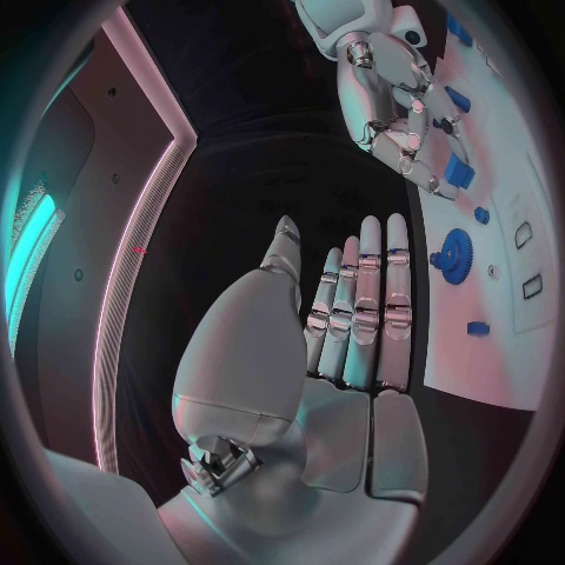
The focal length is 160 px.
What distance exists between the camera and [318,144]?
0.832 metres

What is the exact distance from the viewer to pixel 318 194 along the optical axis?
71.3 cm

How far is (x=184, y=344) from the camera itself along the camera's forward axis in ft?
2.179

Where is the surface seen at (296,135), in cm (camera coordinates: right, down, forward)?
(7.2, -78.9, 90.6)

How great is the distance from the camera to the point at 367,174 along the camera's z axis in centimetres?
68.4

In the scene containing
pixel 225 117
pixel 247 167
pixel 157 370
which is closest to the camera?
pixel 157 370

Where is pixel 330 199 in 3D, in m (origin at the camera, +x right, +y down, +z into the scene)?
(0.206, -0.310, 0.688)

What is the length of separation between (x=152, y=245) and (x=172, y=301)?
1.763 ft

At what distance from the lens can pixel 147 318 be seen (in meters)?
0.769

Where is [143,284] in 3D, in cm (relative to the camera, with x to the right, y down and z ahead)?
(-99.2, 0.3, 86.7)

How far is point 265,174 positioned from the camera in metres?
0.848

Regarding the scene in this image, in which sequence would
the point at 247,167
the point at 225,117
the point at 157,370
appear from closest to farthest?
1. the point at 157,370
2. the point at 247,167
3. the point at 225,117

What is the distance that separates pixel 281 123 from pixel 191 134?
1032 mm

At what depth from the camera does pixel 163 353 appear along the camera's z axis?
0.677 metres

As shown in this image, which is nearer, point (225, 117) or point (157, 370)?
point (157, 370)

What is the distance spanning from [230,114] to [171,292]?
4.560 feet

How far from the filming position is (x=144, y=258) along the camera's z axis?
950mm

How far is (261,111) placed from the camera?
109.1 centimetres

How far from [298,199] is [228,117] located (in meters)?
1.217

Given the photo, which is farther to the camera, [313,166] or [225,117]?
[225,117]

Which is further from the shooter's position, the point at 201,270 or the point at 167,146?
the point at 167,146

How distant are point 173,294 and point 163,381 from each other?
38.2 cm

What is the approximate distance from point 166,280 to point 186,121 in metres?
1.449
